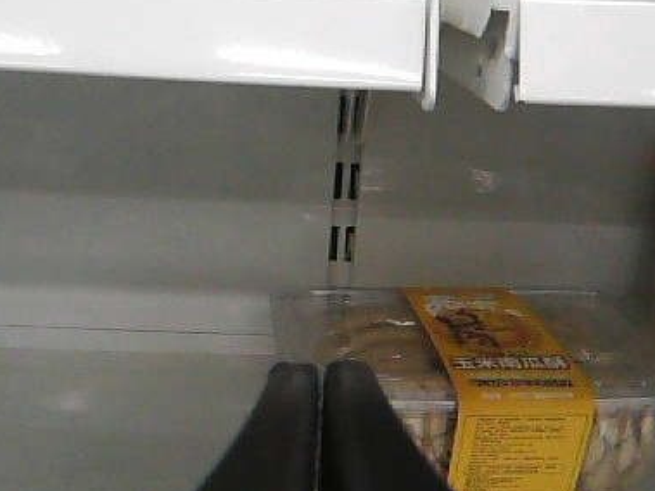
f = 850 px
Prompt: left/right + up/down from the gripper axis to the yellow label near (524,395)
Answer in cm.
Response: 10.6 centimetres to the right and 17.6 centimetres down

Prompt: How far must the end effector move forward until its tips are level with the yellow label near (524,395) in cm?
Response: about 27.3 centimetres

